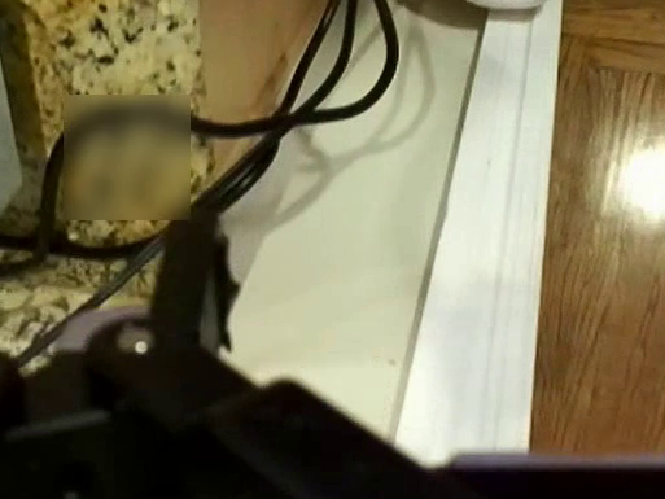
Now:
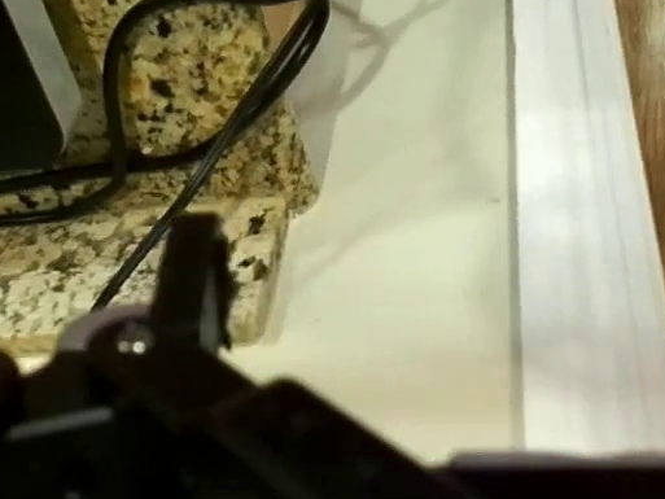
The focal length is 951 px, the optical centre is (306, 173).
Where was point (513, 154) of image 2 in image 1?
[418, 319]
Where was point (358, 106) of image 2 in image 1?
[287, 232]
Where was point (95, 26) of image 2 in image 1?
[52, 116]
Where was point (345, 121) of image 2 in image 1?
[271, 244]
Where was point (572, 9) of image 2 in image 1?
[506, 186]
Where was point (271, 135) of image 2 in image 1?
hidden
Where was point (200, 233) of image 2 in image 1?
on the gripper
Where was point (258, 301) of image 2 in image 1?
hidden
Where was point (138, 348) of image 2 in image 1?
on the gripper
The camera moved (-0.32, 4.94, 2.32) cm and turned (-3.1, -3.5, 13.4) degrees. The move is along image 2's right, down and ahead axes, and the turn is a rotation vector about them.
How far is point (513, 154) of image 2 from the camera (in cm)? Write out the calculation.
Match in image 1: (418, 319)
Lens distortion: small
Corrected for the turn = (418, 319) rotated by (3.1, 3.5, -13.4) degrees = (501, 232)
Shift in y = 232 − 154 = 78 px
Pixels from centre = 232 − 173 = 59 px
Depth = (focal length × move down − pixels from centre × move ahead) / shift = (951 × 4.94 − 59 × 2.32) / 78 = (4697.94 − 136.88) / 78 = 4561.06 / 78 = 58.5 cm
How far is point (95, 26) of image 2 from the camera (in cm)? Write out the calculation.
Match in image 1: (52, 116)
Lens distortion: small
Corrected for the turn = (52, 116) rotated by (3.1, 3.5, -13.4) degrees = (100, 119)
Shift in y = 119 − 26 = 93 px
Pixels from centre = 119 − 173 = -54 px
Depth = (focal length × move down − pixels from centre × move ahead) / shift = (951 × 4.94 − (-54) × 2.32) / 93 = (4697.94 − (-125.28)) / 93 = 4823.22 / 93 = 51.9 cm
